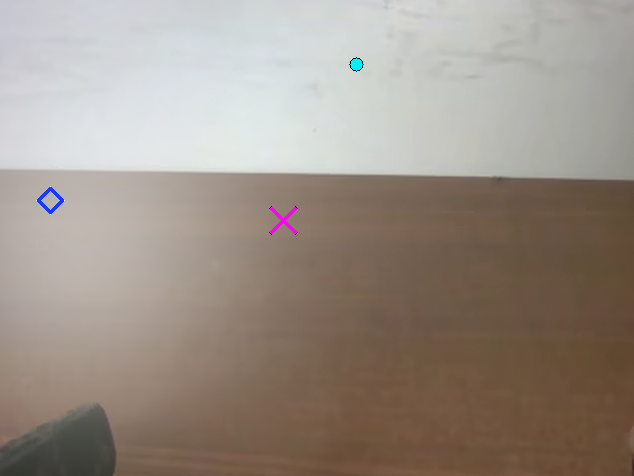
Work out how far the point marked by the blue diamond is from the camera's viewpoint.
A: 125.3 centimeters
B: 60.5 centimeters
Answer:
B
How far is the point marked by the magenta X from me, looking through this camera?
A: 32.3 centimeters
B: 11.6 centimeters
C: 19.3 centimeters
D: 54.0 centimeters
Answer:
D
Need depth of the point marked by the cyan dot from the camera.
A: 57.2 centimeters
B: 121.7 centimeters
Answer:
A
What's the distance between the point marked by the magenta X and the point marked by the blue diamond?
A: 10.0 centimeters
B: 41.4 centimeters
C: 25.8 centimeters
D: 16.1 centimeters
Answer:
C
